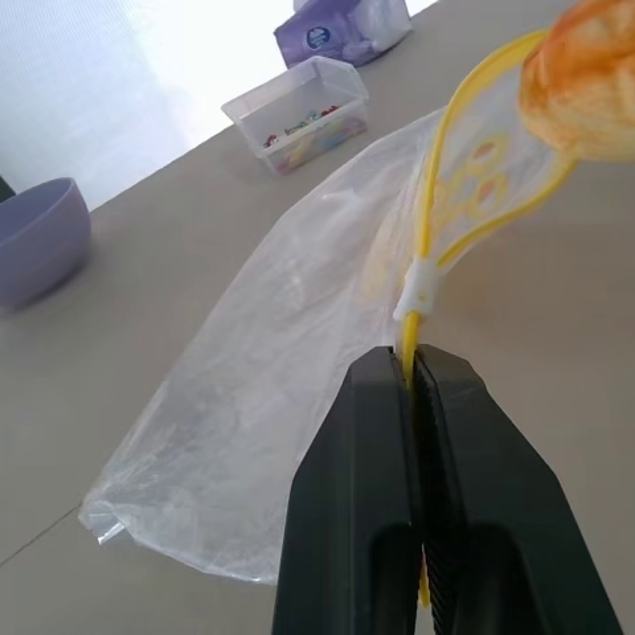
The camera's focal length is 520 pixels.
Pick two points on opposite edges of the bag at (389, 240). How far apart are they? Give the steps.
True size: about 19.2 cm
Endpoints: (165, 552), (538, 35)
Size in pixels = sqrt((538 - 165)^2 + (552 - 35)^2) = 638 px
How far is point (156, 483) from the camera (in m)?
0.192
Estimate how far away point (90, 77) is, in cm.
67.5
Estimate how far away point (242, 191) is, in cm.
40.2
